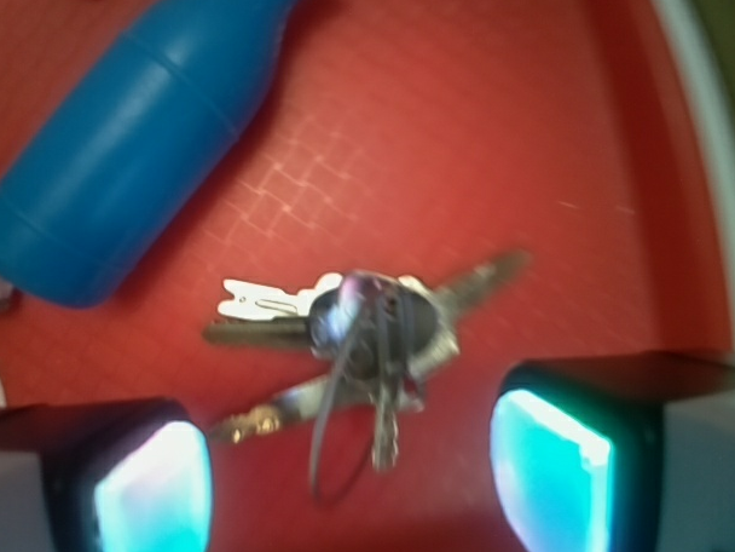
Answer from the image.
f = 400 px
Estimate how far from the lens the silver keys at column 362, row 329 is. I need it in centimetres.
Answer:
9.8
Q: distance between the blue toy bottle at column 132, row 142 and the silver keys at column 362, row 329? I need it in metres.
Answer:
0.065
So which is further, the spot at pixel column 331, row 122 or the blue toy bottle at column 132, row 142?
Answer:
spot at pixel column 331, row 122
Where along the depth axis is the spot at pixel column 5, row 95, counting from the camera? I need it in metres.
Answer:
0.100
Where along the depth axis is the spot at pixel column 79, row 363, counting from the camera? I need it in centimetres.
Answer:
10.3
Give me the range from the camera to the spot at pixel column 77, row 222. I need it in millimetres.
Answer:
76
